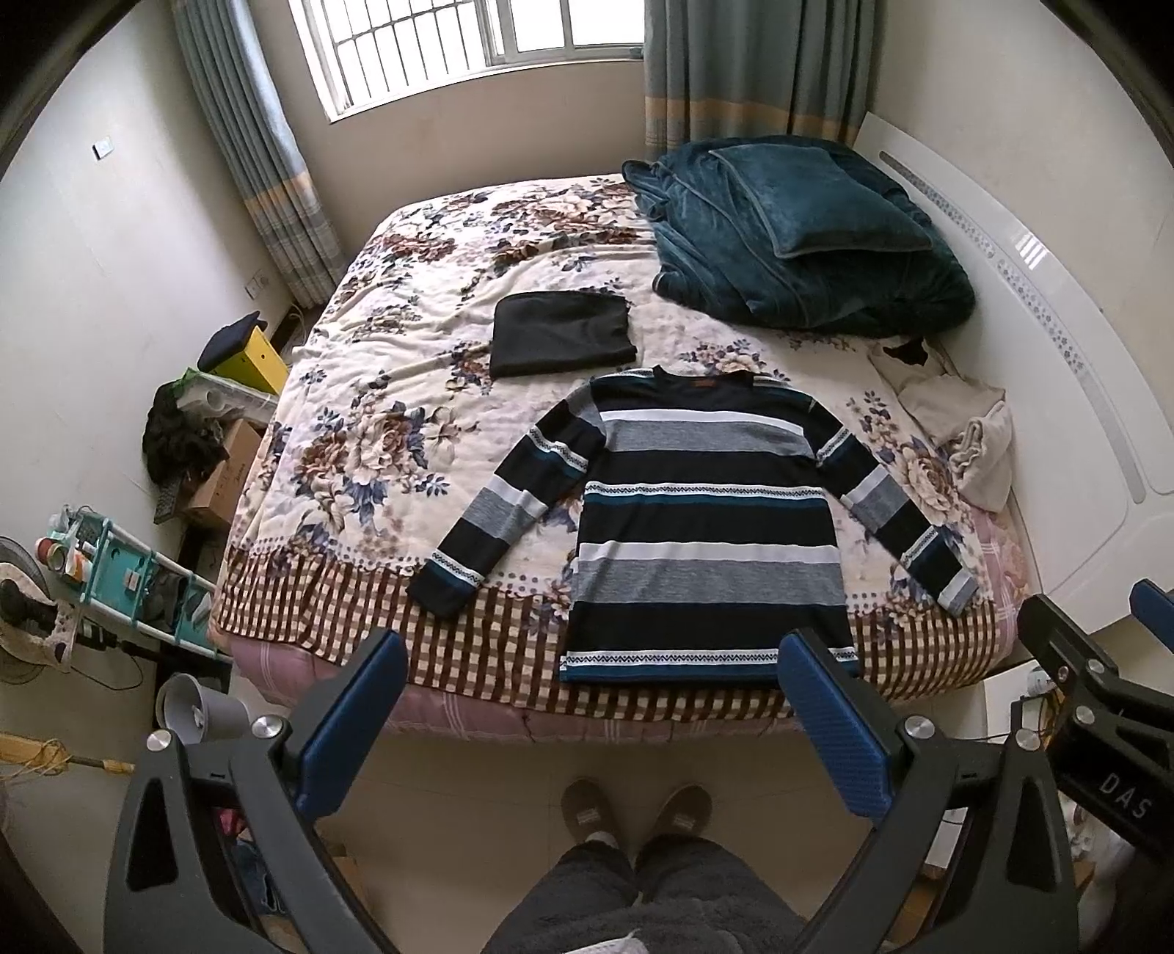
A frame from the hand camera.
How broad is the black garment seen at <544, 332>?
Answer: 0.327 meters
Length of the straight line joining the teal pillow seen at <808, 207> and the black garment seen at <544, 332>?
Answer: 0.746 meters
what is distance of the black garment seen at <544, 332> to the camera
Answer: 1.031 meters
